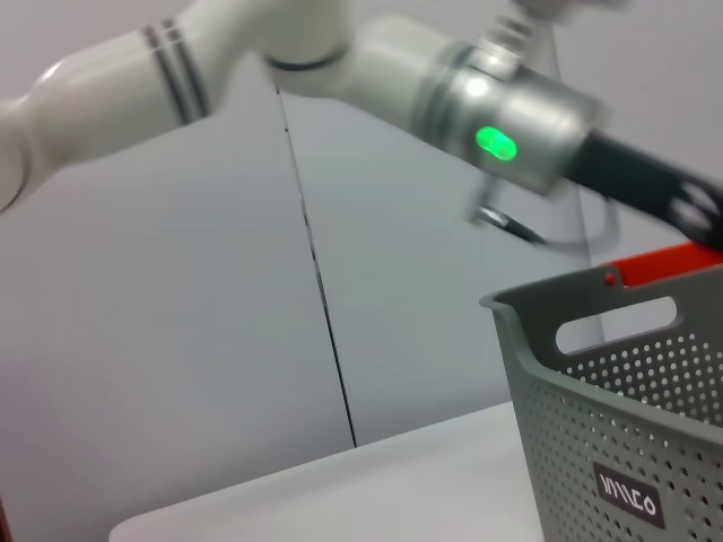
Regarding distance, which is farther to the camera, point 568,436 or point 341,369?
point 341,369

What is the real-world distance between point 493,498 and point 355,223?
388 mm

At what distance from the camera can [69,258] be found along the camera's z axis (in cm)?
80.2

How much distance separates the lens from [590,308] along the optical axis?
554mm

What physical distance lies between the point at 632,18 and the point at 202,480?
0.739 metres

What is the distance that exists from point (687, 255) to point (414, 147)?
1.292ft

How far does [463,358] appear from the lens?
91.5cm

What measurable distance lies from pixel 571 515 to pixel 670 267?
0.765ft

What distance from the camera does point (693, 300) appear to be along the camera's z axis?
22.37 inches

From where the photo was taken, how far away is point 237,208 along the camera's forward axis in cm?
83.9

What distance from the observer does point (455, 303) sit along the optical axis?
906 millimetres

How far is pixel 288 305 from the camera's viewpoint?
2.832 feet

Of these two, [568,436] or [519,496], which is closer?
[568,436]

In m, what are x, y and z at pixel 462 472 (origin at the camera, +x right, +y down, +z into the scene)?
(0.094, 0.200, 0.687)

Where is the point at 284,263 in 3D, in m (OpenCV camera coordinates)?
(-0.106, -0.011, 0.857)

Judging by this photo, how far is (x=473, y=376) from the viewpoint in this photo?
919mm

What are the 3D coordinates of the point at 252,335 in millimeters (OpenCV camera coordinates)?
(-145, 79, 857)

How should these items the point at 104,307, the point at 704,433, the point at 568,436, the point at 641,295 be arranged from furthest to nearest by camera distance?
the point at 104,307 > the point at 641,295 > the point at 568,436 > the point at 704,433

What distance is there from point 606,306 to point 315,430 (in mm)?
454

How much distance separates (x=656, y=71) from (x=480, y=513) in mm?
512

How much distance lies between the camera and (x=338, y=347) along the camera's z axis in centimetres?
88.2

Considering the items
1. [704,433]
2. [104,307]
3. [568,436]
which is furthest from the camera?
[104,307]
